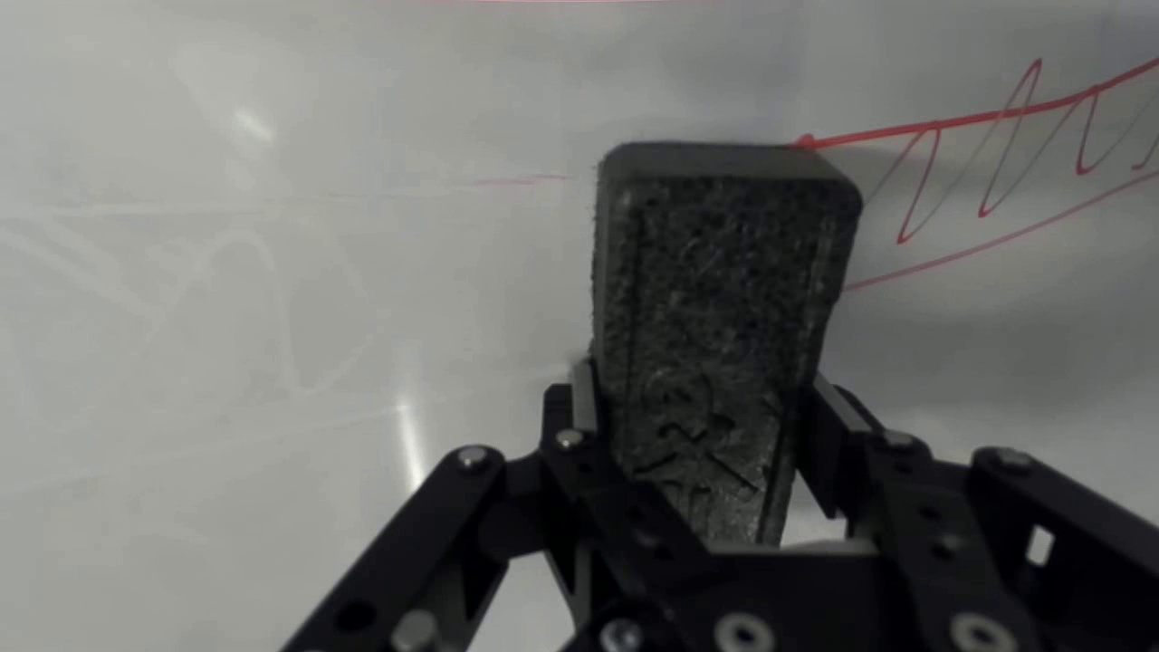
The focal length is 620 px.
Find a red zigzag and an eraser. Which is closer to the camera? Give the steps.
Red zigzag: at (927, 184), depth ≈ 18.7 cm
Eraser: at (714, 298), depth ≈ 13.6 cm
Depths: 13.6 < 18.7
Closer to the camera: eraser
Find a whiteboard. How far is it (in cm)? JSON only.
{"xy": [163, 562], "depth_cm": 14.8}
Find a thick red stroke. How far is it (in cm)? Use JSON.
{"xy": [962, 125], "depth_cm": 18.3}
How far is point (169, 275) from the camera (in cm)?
12.8
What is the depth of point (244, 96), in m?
0.12
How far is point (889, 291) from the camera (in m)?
0.20
